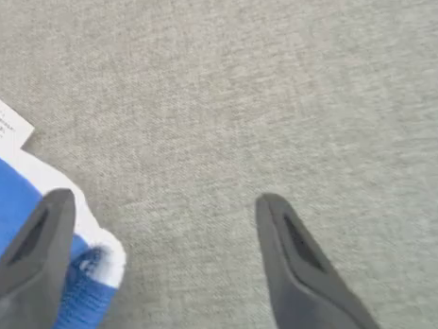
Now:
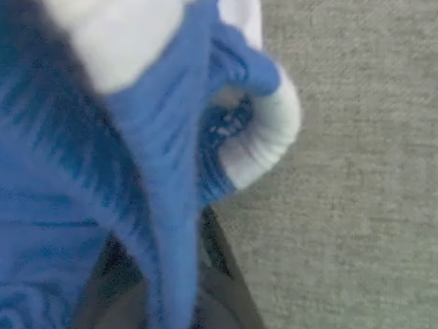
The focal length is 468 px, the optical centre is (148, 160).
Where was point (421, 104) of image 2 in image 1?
[175, 266]
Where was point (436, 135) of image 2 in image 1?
[185, 283]
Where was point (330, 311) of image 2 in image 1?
out of view
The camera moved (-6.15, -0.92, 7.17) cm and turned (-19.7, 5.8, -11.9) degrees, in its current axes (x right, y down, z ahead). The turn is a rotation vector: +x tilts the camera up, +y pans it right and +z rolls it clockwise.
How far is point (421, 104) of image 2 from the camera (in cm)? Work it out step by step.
In image 1: (175, 266)
Lens distortion: small
Corrected for the turn = (175, 266) rotated by (19.7, -5.8, 11.9) degrees = (122, 102)
Disparity in x = 122 - 421 = -299 px
Pixels from centre = 122 - 148 = -26 px
Depth = (focal length · move right - pixels from centre · move ahead) / disparity = (468 · (-6.15) - (-26) · 7.17) / (-299) = (-2878.2 - (-186.42)) / (-299) = -2691.78 / (-299) = 9.0 cm
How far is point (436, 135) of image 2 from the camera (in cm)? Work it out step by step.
In image 1: (185, 283)
Lens distortion: small
Corrected for the turn = (185, 283) rotated by (19.7, -5.8, 11.9) degrees = (128, 120)
Disparity in x = 128 - 436 = -308 px
Pixels from centre = 128 - 148 = -20 px
Depth = (focal length · move right - pixels from centre · move ahead) / disparity = (468 · (-6.15) - (-20) · 7.17) / (-308) = (-2878.2 - (-143.4)) / (-308) = -2734.8 / (-308) = 8.9 cm
